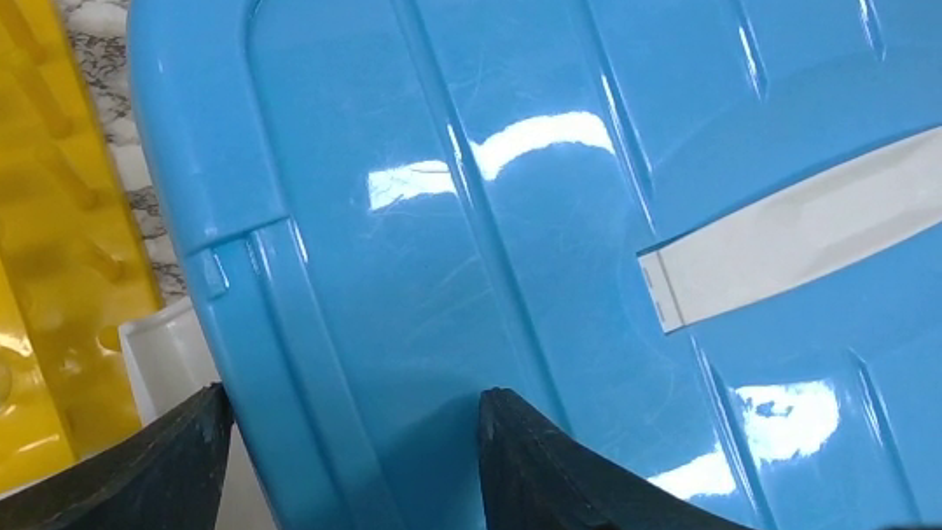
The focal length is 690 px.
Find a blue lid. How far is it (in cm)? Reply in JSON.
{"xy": [430, 111], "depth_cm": 14.9}
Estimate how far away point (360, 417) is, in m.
0.142
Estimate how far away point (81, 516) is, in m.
0.080
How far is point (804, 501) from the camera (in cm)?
16.9
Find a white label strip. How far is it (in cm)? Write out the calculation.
Location: (827, 223)
Endpoints: (785, 189), (822, 275)
Span in the image = sqrt((822 - 785)^2 + (275 - 189)^2) = 94 px
Physical span: about 2.4 cm
Distance from the camera = focal length * physical span / span in the image = 690 * 2.4 / 94 = 17.6 cm
